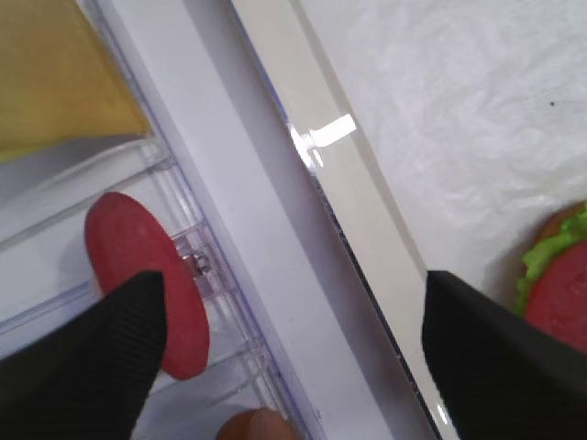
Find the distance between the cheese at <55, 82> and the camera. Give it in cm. 19.0 cm
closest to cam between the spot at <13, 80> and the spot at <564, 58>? the spot at <13, 80>
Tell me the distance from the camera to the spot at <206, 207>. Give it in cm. 24.1 cm
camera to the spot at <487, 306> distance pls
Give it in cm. 9.6 cm
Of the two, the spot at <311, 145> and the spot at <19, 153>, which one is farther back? the spot at <311, 145>
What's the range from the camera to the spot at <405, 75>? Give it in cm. 23.7 cm
